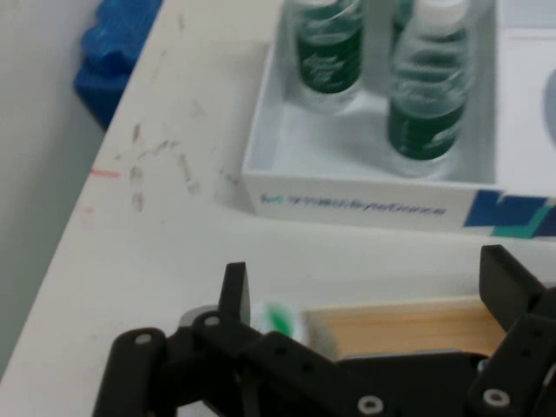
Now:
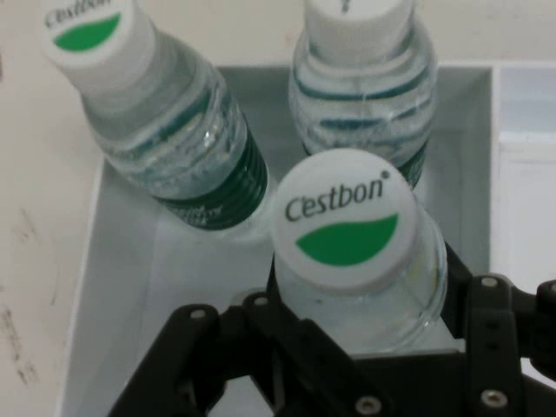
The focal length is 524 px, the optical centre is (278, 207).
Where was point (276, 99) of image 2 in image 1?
[369, 25]
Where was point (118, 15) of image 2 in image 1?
out of view
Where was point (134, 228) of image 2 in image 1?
[277, 94]
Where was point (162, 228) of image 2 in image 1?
[286, 108]
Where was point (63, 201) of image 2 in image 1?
[220, 95]
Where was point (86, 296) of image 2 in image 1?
[262, 106]
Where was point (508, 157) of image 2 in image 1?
[506, 38]
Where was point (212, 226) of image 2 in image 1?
[329, 87]
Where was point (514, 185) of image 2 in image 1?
[510, 51]
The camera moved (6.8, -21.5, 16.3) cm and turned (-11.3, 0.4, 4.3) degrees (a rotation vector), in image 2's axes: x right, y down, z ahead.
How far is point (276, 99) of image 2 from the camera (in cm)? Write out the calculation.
In image 1: (369, 25)
Lens distortion: small
Corrected for the turn = (369, 25) rotated by (11.3, -0.4, -4.3) degrees = (355, -108)
Shift in y = -108 - 99 = -207 px
Pixels from centre = -108 - 207 = -315 px
Depth = (focal length * move down - pixels from centre * move ahead) / shift = (524 * (-21.5) - (-315) * 16.3) / (-207) = (-11266 - (-5134.5)) / (-207) = -6131.5 / (-207) = 29.6 cm
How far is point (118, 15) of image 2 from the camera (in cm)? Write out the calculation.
In image 1: out of view, so can't triangulate
Depth by eye ≈ 15.5 cm
